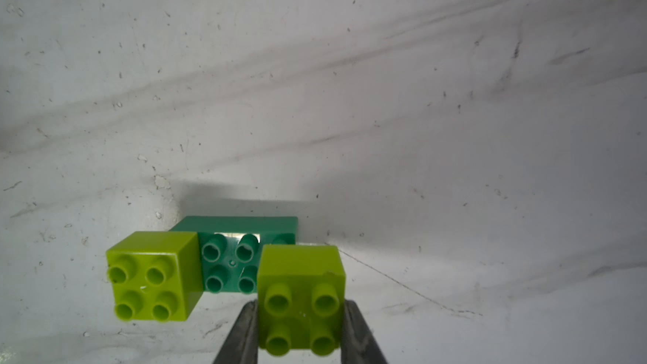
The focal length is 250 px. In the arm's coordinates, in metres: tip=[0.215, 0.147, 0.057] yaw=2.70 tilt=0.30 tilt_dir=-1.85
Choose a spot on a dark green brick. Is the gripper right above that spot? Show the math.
Dark green brick: at (224, 272)
Spot straight below the gripper: (304, 315)
Gap right in the image ≈ -0.041 m
Gap up in the image ≈ 0.002 m
Image right, in the arm's axes = (cos(yaw), sin(yaw)) = (cos(2.70), sin(2.70)) = (-0.904, 0.427)
Image up, in the arm's axes = (-sin(yaw), cos(yaw)) = (-0.427, -0.904)
Move = gap right × image right + gap up × image up = -0.041 × (-0.904, 0.427) + 0.002 × (-0.427, -0.904) = (0.036, -0.019) m
Target = tip + move = (0.215, 0.147) + (0.036, -0.019) = (0.251, 0.128) m
Length of the move = √(0.036² + (-0.019)²) = 0.041 m
Lined up (within 0.02 m)? 0.041 ≥ 0.02, so no
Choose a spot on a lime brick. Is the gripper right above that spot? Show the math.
Lime brick: at (300, 275)
Spot straight below the gripper: (304, 315)
Gap right in the image ≈ -0.002 m
Gap up in the image ≈ 0.020 m
Image right, in the arm's axes = (cos(yaw), sin(yaw)) = (cos(2.70), sin(2.70)) = (-0.904, 0.427)
Image up, in the arm's axes = (-sin(yaw), cos(yaw)) = (-0.427, -0.904)
Move = gap right × image right + gap up × image up = -0.002 × (-0.904, 0.427) + 0.020 × (-0.427, -0.904) = (-0.007, -0.019) m
Target = tip + move = (0.215, 0.147) + (-0.007, -0.019) = (0.208, 0.128) m
Length of the move = √((-0.007)² + (-0.019)²) = 0.02025 m
Lined up (within 0.02 m)? 0.02025 ≥ 0.02, so no
